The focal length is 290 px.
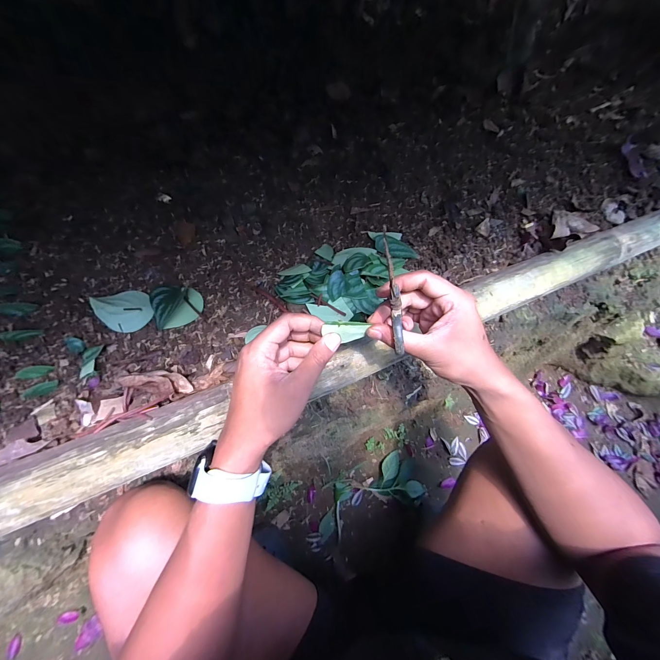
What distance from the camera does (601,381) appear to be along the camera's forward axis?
804 millimetres

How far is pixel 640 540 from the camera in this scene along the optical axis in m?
0.279

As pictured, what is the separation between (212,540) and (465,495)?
0.334 m

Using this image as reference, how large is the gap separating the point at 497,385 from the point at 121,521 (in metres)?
0.407

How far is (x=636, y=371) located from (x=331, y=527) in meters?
0.855

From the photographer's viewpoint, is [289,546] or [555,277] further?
[289,546]

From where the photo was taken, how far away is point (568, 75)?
0.776 meters

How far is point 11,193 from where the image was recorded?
1.633 feet

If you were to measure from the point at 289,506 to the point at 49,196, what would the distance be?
75.2 cm

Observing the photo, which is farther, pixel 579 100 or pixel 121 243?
pixel 579 100

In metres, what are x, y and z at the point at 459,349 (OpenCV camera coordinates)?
(0.122, 0.018, 0.277)

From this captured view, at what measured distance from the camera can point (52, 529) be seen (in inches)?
14.72

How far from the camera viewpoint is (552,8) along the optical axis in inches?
28.84

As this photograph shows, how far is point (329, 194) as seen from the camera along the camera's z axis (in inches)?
21.30

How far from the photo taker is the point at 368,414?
524 millimetres

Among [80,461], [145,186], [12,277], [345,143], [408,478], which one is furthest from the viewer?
[408,478]

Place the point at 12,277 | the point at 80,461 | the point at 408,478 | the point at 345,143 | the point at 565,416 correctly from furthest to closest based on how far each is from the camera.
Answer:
the point at 565,416
the point at 408,478
the point at 345,143
the point at 12,277
the point at 80,461

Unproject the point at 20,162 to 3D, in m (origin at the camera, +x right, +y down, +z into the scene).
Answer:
(-0.542, -0.294, 0.514)

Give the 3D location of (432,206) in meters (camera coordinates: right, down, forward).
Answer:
(0.191, -0.230, 0.545)

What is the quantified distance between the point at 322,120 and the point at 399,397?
1.902 ft

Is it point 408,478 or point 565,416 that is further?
point 565,416

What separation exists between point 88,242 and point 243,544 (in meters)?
0.494

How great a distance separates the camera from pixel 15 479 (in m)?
0.310
